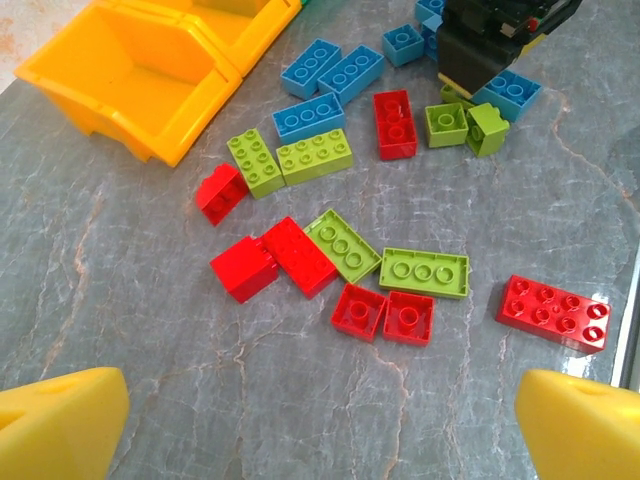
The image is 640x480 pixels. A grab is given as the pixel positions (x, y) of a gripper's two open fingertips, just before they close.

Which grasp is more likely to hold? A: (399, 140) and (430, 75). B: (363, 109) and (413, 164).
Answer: B

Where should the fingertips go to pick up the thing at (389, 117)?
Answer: [[370, 103], [415, 164]]

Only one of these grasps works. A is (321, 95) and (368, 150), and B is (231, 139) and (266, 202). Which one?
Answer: B

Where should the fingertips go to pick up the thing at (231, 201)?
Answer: [[217, 145], [252, 211]]

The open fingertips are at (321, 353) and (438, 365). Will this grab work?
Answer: No

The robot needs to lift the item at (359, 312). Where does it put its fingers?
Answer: [[324, 314], [441, 321]]

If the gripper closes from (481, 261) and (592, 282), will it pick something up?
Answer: No

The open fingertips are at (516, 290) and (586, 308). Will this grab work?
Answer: No

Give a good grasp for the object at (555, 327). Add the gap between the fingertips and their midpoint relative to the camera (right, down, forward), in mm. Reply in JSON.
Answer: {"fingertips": [[539, 351], [555, 281]], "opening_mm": 55, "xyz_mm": [165, 53, 277]}

